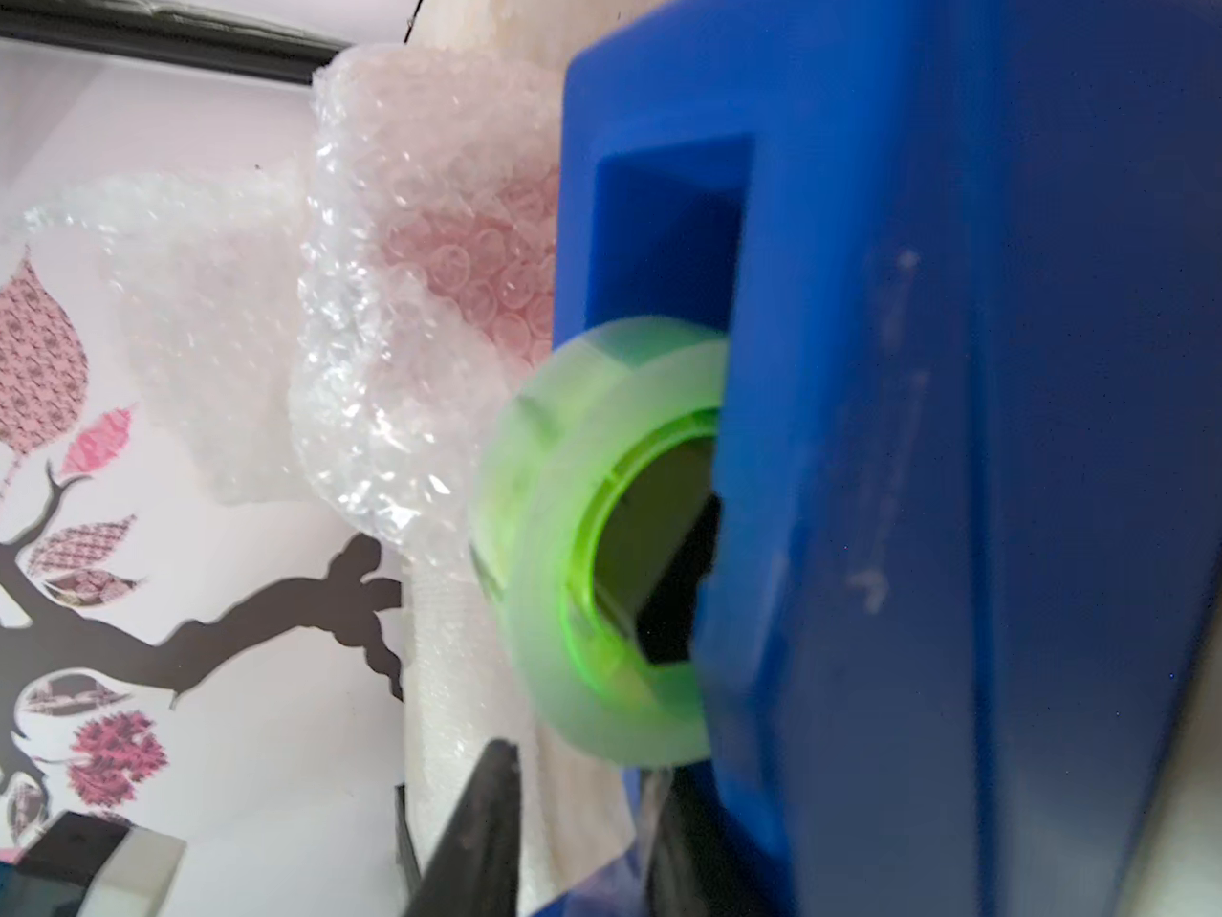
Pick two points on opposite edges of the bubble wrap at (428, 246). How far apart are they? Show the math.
Real size ≈ 11.0 cm
Edges: (405, 552), (444, 52)
Size in pixels = √((444 − 405)² + (552 − 52)²) = 502 px
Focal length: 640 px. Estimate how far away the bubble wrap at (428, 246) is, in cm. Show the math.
Distance from the camera = focal length × real size ÷ size in pixels = 640 × 11.0 ÷ 502 = 14.0 cm
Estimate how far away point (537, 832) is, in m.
0.303
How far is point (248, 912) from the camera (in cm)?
67.9
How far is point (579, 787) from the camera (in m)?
0.259
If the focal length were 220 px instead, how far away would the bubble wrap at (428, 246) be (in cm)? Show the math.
Distance from the camera = focal length × real size ÷ size in pixels = 220 × 11.0 ÷ 502 = 4.8 cm
